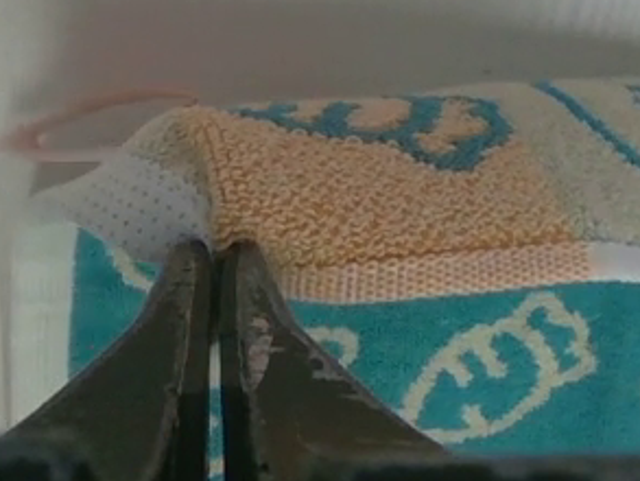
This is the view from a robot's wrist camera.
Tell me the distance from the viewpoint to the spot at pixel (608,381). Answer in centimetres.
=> Around 28 centimetres.
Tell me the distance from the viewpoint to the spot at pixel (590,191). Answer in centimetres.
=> Around 19 centimetres.
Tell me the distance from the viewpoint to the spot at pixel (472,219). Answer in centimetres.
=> Around 17 centimetres.
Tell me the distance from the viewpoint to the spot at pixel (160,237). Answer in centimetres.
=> Around 16 centimetres.
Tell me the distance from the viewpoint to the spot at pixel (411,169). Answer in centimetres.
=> Around 17 centimetres.
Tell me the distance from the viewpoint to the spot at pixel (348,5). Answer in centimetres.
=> Around 22 centimetres.
